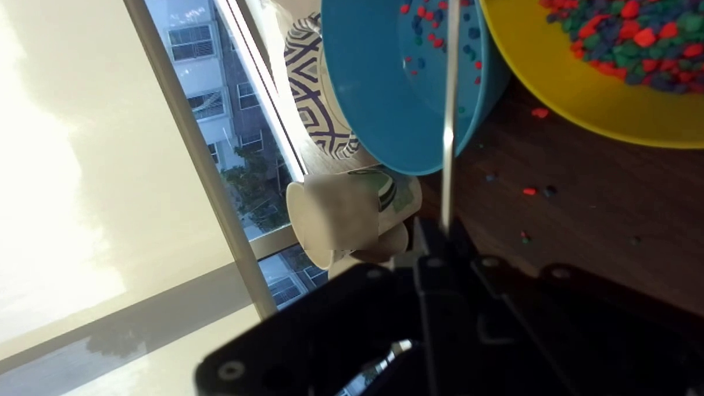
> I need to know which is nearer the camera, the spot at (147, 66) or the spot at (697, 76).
The spot at (697, 76).
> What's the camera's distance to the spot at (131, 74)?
86.2 centimeters.
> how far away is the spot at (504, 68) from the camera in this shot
25.1 centimeters.
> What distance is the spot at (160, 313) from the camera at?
78.2 centimeters.
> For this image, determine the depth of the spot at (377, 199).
38.5 centimeters.
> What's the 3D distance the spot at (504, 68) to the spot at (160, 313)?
74.6 centimeters.
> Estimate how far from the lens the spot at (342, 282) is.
11.8 centimeters.
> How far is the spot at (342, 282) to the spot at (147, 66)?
91.1 centimeters.
